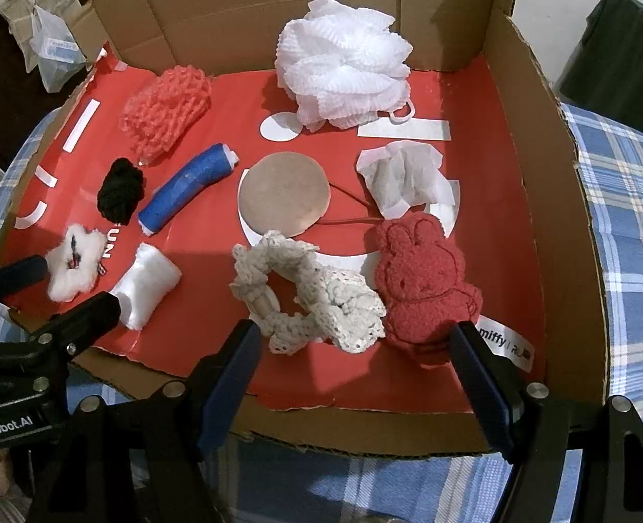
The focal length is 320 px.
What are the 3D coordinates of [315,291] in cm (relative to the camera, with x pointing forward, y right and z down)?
(13.5, -0.3, 1.3)

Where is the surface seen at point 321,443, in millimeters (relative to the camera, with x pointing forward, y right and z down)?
(101, -2, 66)

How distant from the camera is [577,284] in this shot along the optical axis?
8.7cm

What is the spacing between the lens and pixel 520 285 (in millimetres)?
127

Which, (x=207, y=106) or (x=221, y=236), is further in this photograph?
(x=207, y=106)

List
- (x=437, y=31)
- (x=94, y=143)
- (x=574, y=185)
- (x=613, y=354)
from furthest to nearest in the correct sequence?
(x=94, y=143) → (x=437, y=31) → (x=613, y=354) → (x=574, y=185)

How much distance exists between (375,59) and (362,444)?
0.20 meters

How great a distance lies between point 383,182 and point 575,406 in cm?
14.1

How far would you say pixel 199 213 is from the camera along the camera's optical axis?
19.3 centimetres

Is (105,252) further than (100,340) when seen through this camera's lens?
Yes

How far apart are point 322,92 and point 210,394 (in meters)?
0.17

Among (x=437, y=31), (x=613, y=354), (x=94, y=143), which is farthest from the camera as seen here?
(x=94, y=143)

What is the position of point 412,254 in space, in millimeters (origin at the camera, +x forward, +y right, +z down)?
(133, 39, -3)

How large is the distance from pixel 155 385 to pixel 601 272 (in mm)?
189

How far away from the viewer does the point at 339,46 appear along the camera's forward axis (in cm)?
15.2

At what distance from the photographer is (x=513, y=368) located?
0.252 feet

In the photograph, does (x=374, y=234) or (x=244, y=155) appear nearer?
(x=374, y=234)

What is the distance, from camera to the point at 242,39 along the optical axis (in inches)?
8.53

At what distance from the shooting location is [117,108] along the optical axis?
0.761ft

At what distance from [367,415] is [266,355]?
5.7 centimetres

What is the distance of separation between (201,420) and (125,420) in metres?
0.02

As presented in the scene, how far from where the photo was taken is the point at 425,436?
4.06 inches

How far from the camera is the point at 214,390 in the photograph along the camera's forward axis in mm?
77
